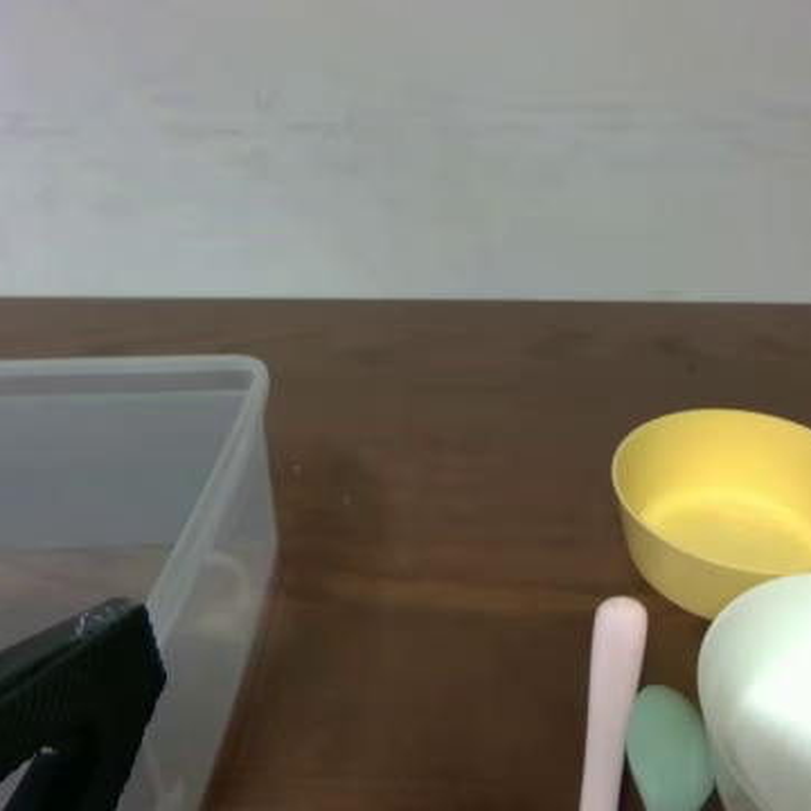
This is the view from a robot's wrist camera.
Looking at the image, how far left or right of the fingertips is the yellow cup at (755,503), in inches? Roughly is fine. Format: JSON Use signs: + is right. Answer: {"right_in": 5}
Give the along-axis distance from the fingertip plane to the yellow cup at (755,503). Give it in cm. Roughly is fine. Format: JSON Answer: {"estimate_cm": 25}
